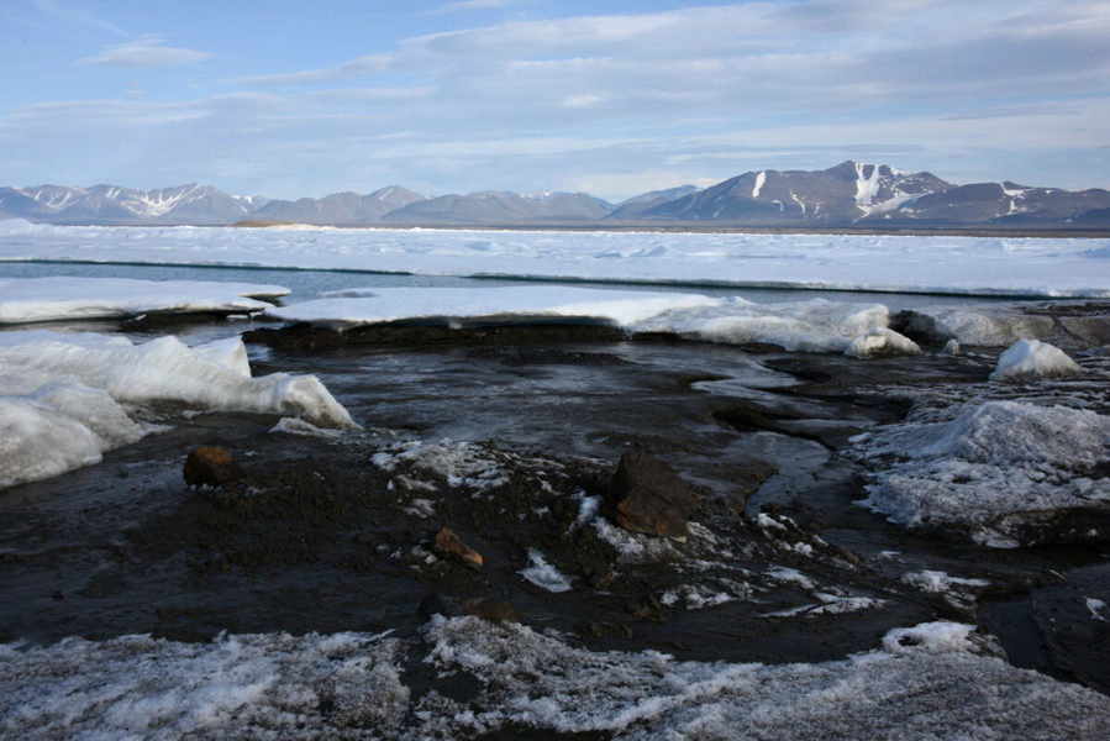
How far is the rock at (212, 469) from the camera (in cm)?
471.1
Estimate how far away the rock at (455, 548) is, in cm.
386.7
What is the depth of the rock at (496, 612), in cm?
335.4
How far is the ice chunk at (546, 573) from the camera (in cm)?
382.6
